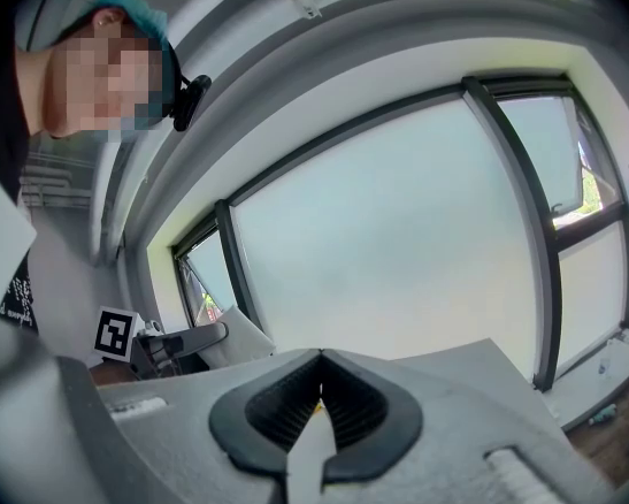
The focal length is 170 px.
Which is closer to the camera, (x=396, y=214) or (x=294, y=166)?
(x=396, y=214)

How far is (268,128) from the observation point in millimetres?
680

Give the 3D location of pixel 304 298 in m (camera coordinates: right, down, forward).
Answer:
(-0.061, 0.269, 0.983)

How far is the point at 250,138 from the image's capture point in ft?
2.298

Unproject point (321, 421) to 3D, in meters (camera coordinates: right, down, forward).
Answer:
(0.012, 0.394, 0.302)

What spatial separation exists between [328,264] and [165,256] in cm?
160.2

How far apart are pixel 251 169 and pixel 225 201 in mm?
352

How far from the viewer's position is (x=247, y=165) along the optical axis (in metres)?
0.883

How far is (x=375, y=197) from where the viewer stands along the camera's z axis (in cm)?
80.1

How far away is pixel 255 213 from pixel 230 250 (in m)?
0.293

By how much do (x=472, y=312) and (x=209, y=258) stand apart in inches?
73.58

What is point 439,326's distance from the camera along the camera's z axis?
67.5 cm

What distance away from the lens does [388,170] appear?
770mm

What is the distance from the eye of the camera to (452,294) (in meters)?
0.653

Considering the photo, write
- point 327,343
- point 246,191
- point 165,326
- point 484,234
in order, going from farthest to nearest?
1. point 165,326
2. point 246,191
3. point 327,343
4. point 484,234

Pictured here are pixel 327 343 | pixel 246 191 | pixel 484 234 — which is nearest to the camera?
pixel 484 234

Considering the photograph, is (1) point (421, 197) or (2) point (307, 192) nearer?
(1) point (421, 197)

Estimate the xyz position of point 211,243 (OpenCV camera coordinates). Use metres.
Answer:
(-0.869, -0.080, 1.355)

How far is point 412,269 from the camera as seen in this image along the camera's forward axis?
2.412 ft

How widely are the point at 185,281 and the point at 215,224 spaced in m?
0.770

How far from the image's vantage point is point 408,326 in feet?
2.426

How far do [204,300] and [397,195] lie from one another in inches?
74.09
